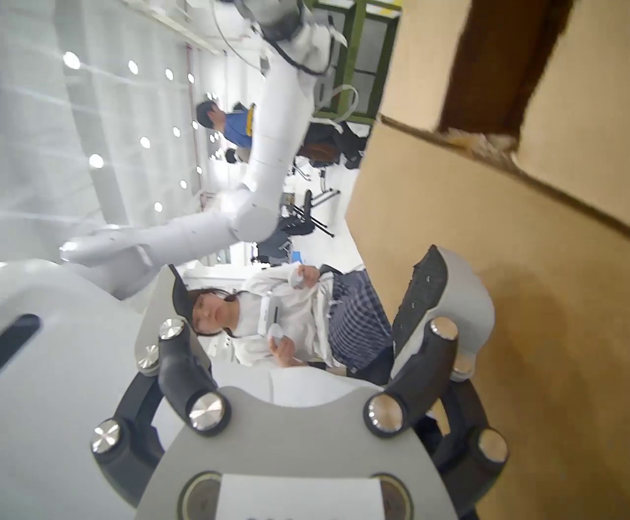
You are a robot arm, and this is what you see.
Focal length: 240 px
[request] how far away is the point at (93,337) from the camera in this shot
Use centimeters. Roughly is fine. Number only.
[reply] 24
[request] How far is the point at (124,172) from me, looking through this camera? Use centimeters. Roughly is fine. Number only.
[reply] 430
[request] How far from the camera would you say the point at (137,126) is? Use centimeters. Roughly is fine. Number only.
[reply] 437
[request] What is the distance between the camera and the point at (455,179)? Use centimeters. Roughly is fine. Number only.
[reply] 13
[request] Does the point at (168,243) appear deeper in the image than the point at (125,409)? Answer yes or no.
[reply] Yes.
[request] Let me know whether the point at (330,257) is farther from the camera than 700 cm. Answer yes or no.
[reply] No.
